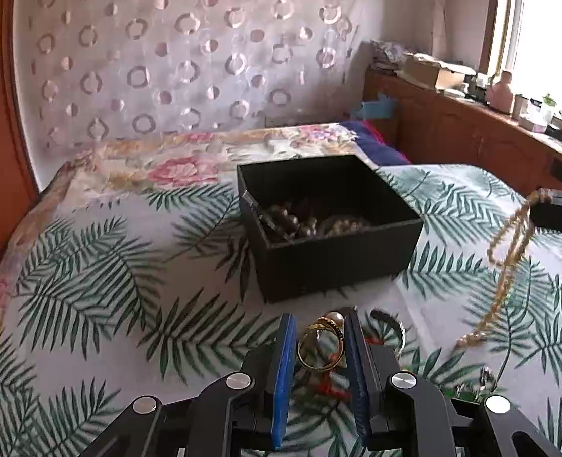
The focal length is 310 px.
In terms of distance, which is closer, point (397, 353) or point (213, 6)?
point (397, 353)

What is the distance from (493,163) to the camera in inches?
47.32

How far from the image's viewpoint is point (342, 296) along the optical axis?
0.773ft

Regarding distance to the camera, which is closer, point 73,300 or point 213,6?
point 73,300

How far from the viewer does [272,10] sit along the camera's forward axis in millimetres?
1633

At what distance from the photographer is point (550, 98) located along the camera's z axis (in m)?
1.011

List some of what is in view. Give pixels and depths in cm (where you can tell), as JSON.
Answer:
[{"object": "necklace", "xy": [505, 265]}, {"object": "cluttered wooden windowsill cabinet", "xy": [497, 129], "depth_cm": 113.2}, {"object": "pearl", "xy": [324, 340], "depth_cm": 20.2}, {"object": "black open box", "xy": [329, 225]}, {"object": "leaf-print bedspread", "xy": [120, 305], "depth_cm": 22.4}]

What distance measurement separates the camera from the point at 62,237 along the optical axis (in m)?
0.297

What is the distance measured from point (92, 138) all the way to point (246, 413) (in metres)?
2.200

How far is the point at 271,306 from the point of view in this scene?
0.229 meters

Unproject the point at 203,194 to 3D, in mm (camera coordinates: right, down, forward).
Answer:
(-92, -40, 359)

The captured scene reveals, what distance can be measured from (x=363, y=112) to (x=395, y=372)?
1.900m

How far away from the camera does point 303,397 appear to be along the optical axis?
169 millimetres

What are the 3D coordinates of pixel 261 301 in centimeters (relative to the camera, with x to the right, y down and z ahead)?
(-1.5, 5.5, 23.3)

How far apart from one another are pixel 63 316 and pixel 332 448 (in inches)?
9.18

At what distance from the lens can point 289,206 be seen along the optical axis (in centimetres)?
31.5

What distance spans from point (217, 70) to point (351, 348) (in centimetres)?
205.0

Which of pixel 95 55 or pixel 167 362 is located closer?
pixel 167 362
